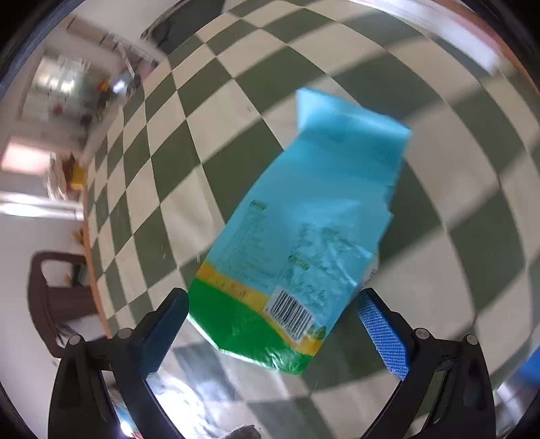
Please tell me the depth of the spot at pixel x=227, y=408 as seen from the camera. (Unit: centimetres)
20.5 centimetres
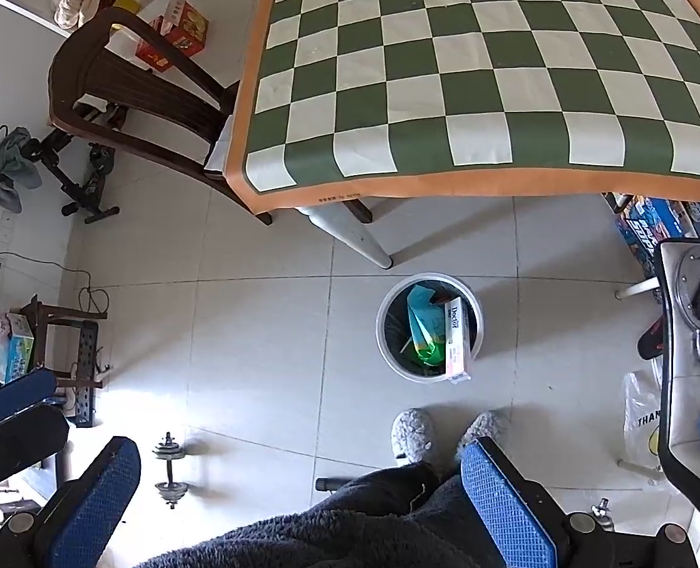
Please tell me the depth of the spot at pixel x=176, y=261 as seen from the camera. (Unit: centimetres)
144.3 centimetres
